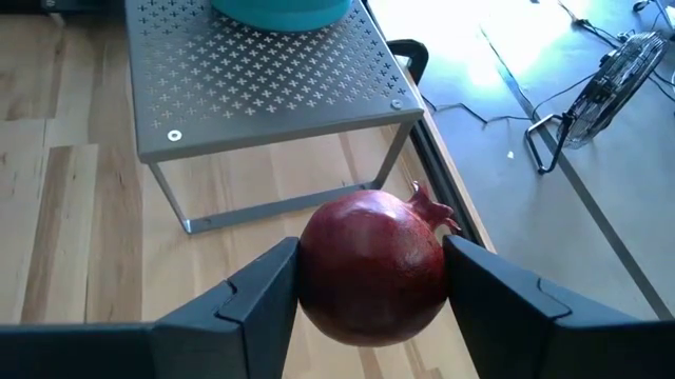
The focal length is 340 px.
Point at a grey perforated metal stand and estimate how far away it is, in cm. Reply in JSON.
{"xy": [243, 87], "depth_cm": 26.3}
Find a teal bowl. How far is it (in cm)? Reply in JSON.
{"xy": [270, 15], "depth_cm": 27.6}
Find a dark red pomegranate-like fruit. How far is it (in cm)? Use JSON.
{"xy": [371, 262], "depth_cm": 8.8}
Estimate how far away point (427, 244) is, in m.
0.094
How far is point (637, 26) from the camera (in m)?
2.549
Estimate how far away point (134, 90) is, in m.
0.245
